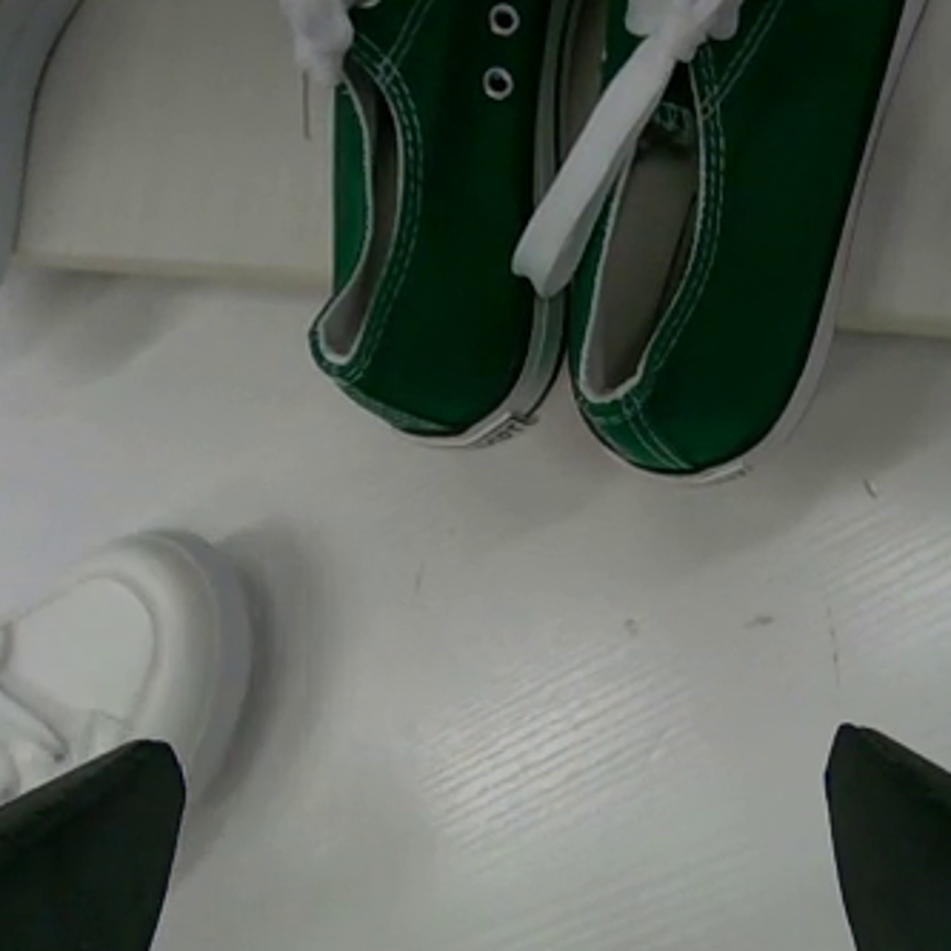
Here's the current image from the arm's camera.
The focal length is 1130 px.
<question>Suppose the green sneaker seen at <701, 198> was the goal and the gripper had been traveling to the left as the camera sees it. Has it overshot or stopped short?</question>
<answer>Overshot.</answer>
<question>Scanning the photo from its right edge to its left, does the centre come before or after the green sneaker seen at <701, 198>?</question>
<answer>After.</answer>
